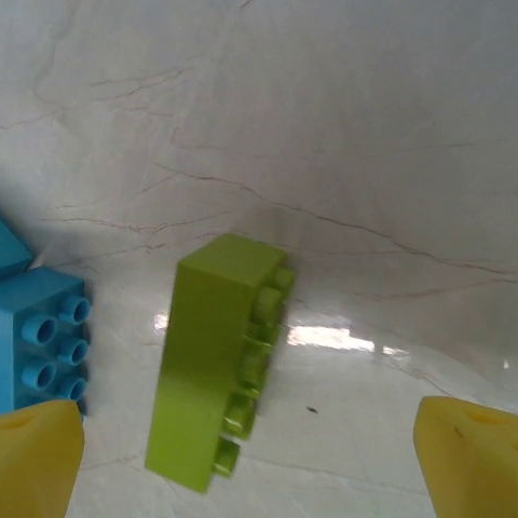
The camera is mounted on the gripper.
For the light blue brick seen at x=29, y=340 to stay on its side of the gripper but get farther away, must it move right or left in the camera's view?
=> Left.
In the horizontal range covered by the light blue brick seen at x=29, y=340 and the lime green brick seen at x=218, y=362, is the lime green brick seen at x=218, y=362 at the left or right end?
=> Right.
